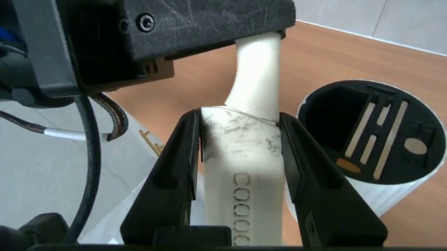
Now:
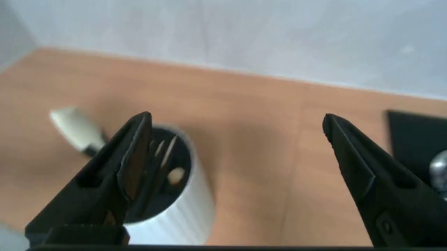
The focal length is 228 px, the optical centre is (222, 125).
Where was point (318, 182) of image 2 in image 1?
out of view
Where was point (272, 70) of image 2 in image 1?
out of view
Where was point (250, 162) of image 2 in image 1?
hidden
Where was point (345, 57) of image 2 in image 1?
out of view
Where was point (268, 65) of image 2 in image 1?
out of view
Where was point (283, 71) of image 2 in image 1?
out of view
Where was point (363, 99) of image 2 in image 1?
out of view
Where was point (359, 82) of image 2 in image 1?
out of view
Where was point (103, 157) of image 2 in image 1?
on the gripper
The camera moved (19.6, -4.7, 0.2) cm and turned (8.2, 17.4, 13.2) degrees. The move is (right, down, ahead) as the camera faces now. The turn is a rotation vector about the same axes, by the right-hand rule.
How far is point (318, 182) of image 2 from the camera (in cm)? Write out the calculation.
Match in image 1: out of view, so can't triangulate
Depth by eye ~ 48.5 cm
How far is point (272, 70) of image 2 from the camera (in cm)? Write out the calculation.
Match in image 1: out of view, so can't triangulate
Depth by eye ~ 66.1 cm
